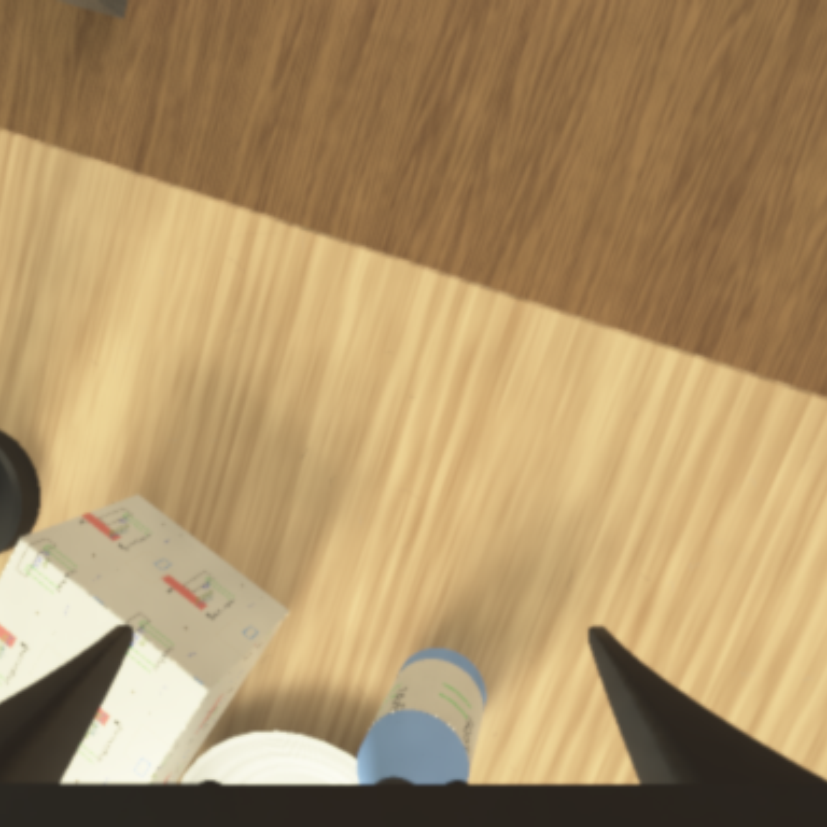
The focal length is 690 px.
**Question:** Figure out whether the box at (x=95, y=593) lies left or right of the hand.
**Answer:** left

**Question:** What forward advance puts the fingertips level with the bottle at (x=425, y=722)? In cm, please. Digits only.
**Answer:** 13

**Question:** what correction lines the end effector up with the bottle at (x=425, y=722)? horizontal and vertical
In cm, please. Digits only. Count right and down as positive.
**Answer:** [2, 14]

